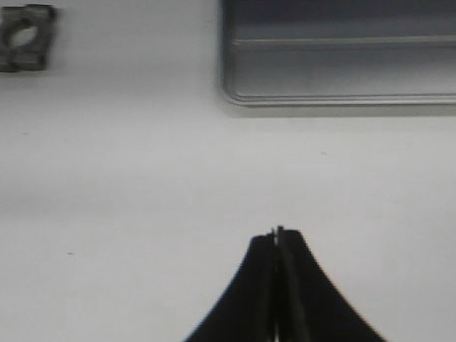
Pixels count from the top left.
(1) Operator question: how far should I jog the arm left/right and up/down to center on the tray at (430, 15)?
Solution: right 11.4 cm, up 2.8 cm
(2) How far forward, along the gripper's axis, is the tray from the tips of the jaws?
Solution: about 27.0 cm
